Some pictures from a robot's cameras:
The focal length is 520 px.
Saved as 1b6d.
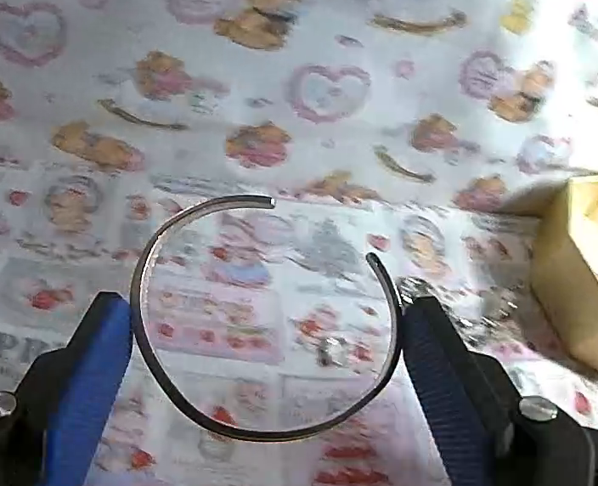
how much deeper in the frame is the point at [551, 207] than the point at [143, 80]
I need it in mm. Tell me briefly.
82 mm more distance.

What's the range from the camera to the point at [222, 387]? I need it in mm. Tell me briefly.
188 mm from the camera.

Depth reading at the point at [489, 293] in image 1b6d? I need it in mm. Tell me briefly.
Around 256 mm.

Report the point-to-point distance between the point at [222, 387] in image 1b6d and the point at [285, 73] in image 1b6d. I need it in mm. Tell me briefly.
128 mm or so.

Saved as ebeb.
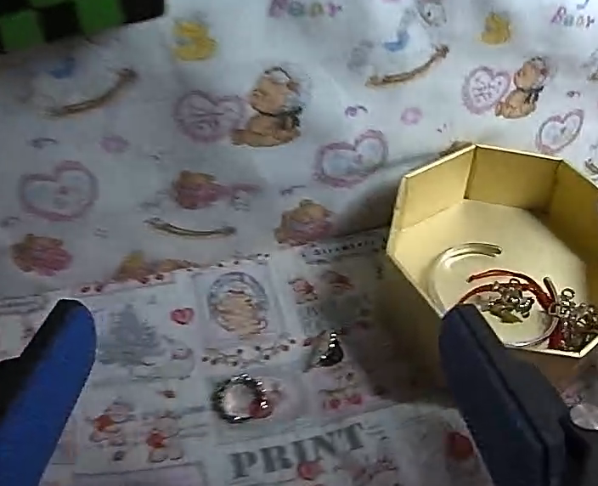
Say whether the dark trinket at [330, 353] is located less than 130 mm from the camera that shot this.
no

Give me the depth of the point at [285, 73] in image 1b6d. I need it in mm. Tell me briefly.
It's 208 mm away.

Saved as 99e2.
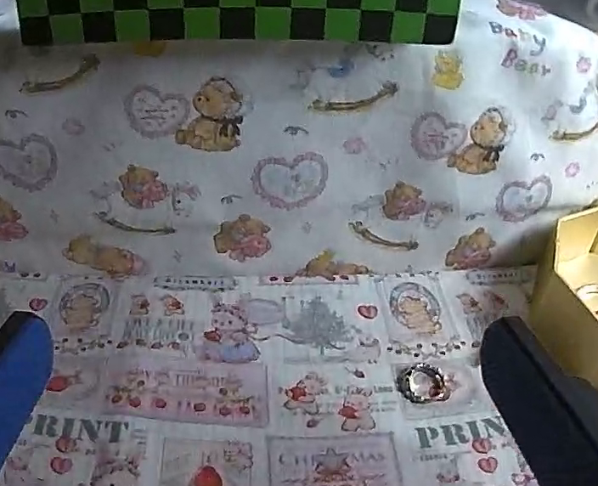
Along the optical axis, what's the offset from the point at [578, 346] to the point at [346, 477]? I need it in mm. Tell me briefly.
-31 mm.

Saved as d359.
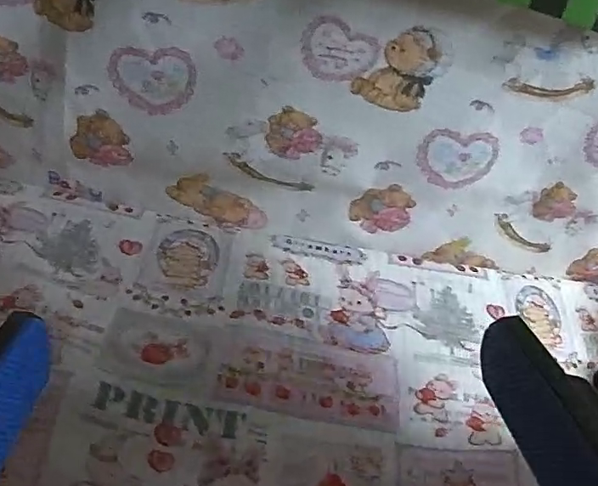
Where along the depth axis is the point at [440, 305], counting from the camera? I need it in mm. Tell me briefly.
Close to 236 mm.

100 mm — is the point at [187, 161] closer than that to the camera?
no

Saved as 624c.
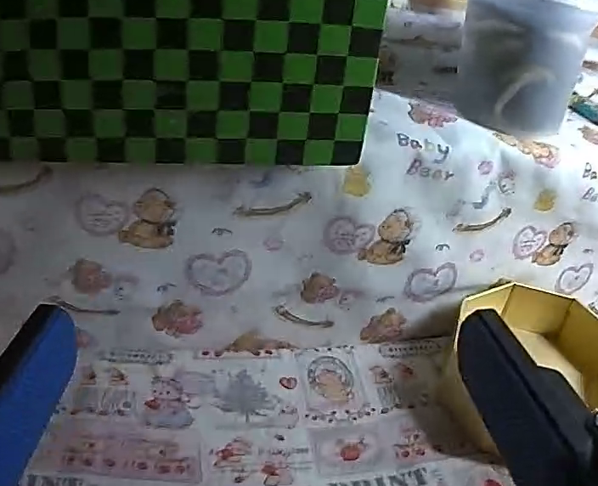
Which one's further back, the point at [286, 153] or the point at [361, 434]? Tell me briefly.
The more distant is the point at [361, 434].

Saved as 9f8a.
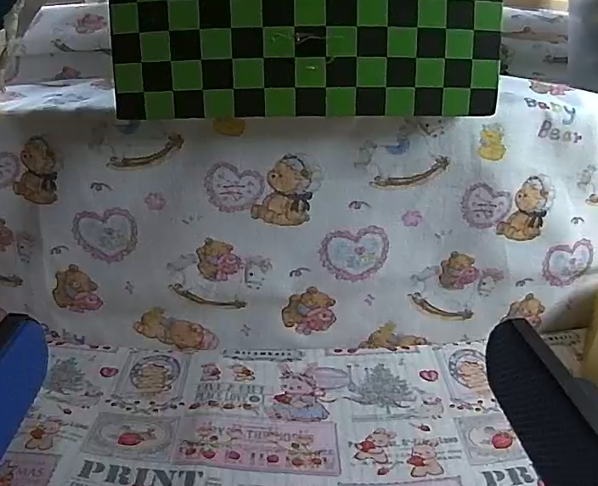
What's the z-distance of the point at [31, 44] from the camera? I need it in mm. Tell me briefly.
Close to 312 mm.

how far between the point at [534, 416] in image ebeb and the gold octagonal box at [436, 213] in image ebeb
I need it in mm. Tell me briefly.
Around 204 mm, point to point.

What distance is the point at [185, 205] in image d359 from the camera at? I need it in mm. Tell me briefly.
240 mm from the camera.

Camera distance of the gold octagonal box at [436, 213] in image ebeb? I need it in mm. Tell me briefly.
274 mm, roughly.

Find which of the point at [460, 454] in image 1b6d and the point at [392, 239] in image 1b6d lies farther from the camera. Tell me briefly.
I think the point at [392, 239] in image 1b6d.

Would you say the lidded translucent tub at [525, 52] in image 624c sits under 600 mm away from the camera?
yes

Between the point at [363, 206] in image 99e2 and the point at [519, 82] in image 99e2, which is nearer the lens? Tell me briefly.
That's the point at [519, 82] in image 99e2.

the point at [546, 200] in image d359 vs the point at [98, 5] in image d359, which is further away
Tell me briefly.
The point at [546, 200] in image d359, I'd say.

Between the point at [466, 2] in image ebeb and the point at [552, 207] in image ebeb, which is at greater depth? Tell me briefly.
The point at [552, 207] in image ebeb.

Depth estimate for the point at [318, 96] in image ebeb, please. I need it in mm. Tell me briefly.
About 206 mm.

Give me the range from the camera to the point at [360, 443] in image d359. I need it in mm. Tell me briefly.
It's about 182 mm away.

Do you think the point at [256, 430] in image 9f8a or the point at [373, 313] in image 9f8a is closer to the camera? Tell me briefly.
The closer one is the point at [256, 430] in image 9f8a.

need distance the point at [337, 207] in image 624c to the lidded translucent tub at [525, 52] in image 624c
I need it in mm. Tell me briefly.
About 141 mm, straight-line.

